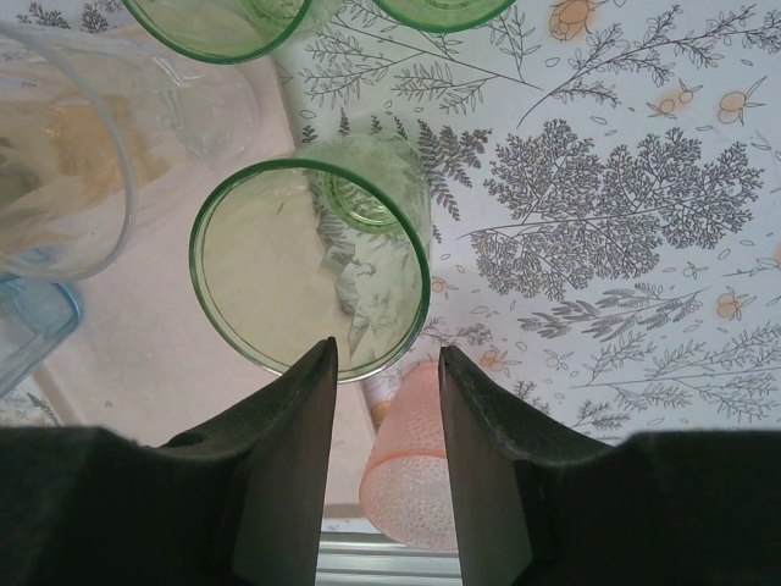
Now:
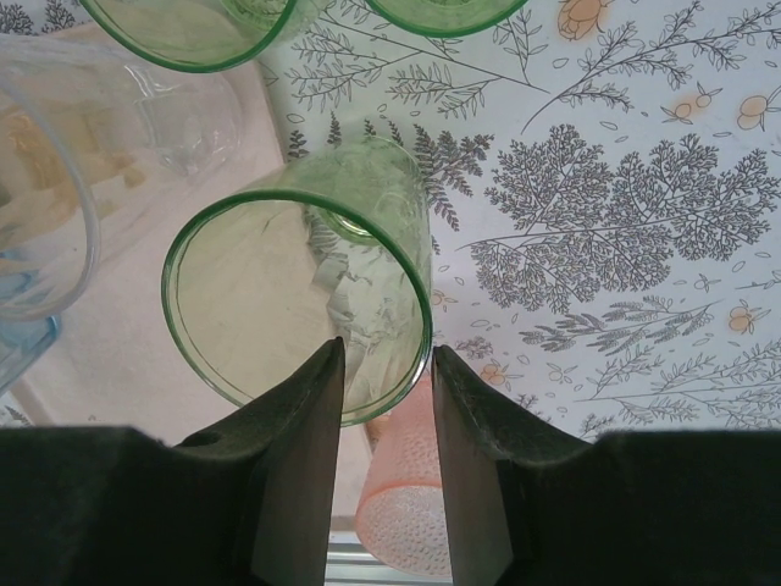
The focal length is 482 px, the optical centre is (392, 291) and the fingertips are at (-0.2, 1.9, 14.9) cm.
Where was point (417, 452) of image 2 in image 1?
[419, 426]
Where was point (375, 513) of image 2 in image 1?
[377, 486]
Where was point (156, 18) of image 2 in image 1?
[185, 18]
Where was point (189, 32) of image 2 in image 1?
[214, 31]
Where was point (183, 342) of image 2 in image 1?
[207, 303]
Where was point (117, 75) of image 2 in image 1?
[151, 64]
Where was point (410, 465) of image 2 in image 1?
[412, 438]
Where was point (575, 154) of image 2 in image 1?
[567, 147]
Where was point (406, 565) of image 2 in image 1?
[408, 539]
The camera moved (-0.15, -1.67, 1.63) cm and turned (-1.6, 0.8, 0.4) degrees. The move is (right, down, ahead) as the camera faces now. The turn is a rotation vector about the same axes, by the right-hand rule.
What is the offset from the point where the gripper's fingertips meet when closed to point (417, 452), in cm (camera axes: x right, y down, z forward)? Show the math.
Match in image 1: (419, 426)
Lens distortion: small
Corrected for the turn = (419, 426) rotated by (1.6, -0.8, -0.4) degrees = (413, 411)
Shift in y = 411 − 452 = -41 px
Pixels from centre = 411 − 291 = 120 px
Depth = (focal length × move down − pixels from centre × move ahead) / shift = (482 × (-1.67) − 120 × 1.63) / (-41) = (-804.94 − 195.6) / (-41) = -1000.54 / (-41) = 24.4 cm
Right of the camera = (x − centre x) × depth / focal length = (417 − 392) × 24.4 / 482 = 1.3 cm
Down from the camera = (y − centre y) × depth / focal length = (452 − 291) × 24.4 / 482 = 8.2 cm
Offset = (right, down, depth) − fingertips = (1.3, 8.2, 24.4) − (-0.2, 1.9, 14.9) = (1.5, 6.3, 9.5) cm
Is that point where the fingertips would close? no
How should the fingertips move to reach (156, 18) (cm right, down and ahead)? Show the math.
Match in image 1: (185, 18)
Lens distortion: small, but there's too little parallax to triangulate reliably
Depth ≈ 16.9 cm
Right of the camera ≈ -8.4 cm
Down from the camera ≈ -9.7 cm
Offset = (right, down, depth) − fingertips = (-8.4, -9.7, 16.9) − (-0.2, 1.9, 14.9) = (-8.2, -11.6, 2.0) cm
Is that point where the fingertips would close? no
